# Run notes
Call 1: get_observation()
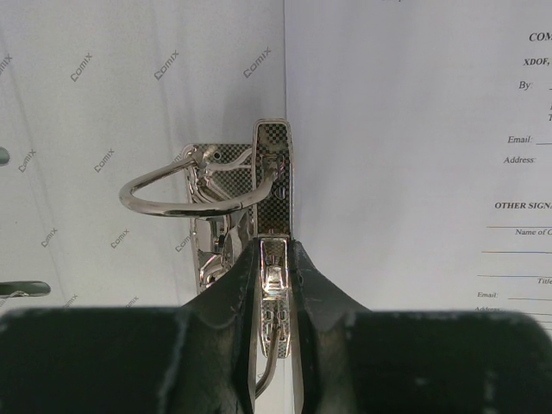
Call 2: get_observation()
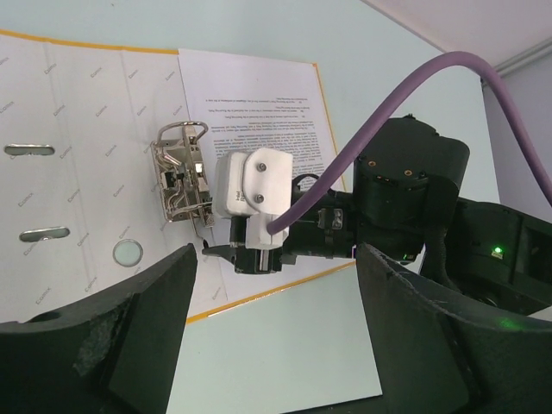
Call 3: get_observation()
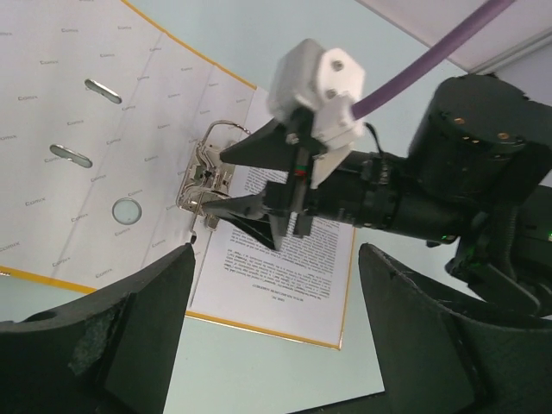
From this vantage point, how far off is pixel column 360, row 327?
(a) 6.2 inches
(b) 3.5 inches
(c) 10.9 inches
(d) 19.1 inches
d
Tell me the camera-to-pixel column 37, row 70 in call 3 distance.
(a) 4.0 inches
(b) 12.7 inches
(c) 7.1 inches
b
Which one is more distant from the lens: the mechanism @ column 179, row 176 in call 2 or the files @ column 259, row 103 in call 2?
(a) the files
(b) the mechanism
a
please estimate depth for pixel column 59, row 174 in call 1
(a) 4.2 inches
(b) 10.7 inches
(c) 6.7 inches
c
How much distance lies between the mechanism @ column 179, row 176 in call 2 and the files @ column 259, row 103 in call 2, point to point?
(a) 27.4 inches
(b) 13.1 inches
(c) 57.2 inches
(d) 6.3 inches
d
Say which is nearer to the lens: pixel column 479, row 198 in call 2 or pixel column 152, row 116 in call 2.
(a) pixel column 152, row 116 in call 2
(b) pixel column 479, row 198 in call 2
a
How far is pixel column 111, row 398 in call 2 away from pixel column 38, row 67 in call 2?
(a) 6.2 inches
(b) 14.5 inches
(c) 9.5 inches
b
